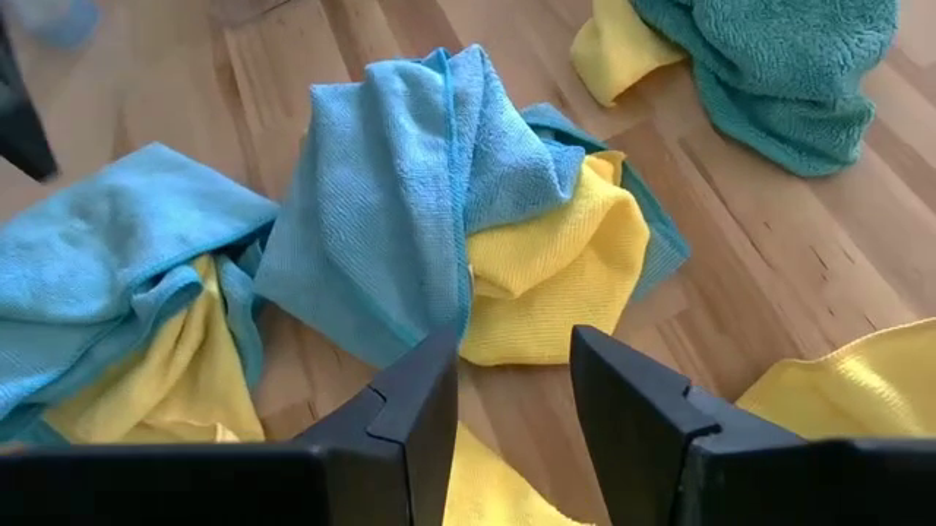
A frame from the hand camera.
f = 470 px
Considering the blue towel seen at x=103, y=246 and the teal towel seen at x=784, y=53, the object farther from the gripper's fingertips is the blue towel.
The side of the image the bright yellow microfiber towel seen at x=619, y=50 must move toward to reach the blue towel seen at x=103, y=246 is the left.
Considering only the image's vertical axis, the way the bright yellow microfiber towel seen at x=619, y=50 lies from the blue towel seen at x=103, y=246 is up.
